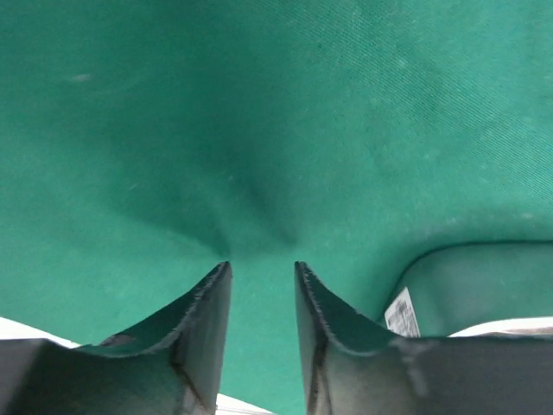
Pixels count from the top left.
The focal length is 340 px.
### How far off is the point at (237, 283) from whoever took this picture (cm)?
about 17.3 cm

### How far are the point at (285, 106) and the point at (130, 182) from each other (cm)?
about 6.4 cm

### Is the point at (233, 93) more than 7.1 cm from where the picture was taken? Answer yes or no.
yes

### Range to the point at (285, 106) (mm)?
about 108 mm

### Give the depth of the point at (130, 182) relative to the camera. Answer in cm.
about 12.4 cm

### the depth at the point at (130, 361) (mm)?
about 46 mm

